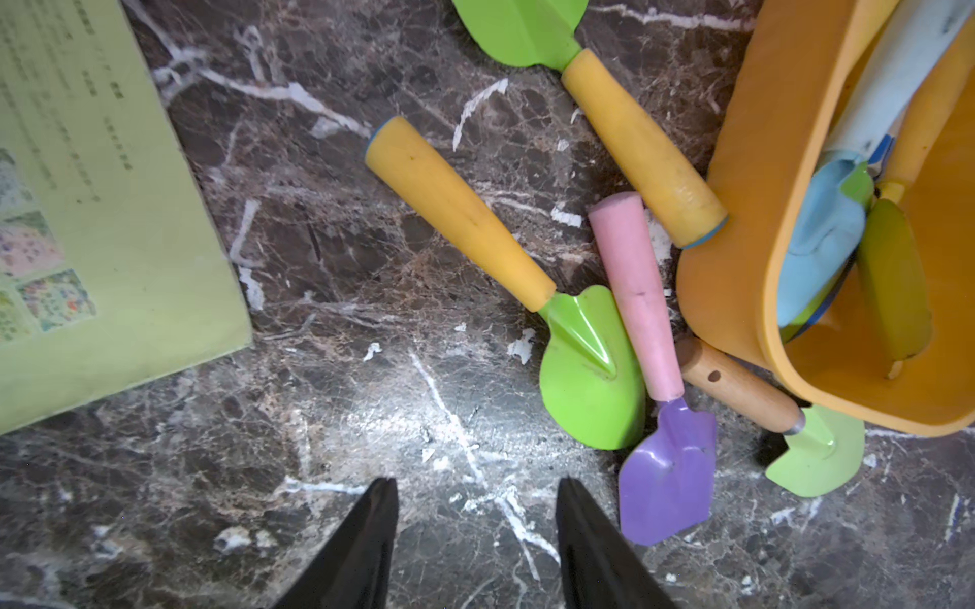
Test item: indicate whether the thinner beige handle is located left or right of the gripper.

right

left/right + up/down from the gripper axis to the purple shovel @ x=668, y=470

105 mm right / 72 mm down

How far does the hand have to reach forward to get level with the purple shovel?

approx. 65 mm

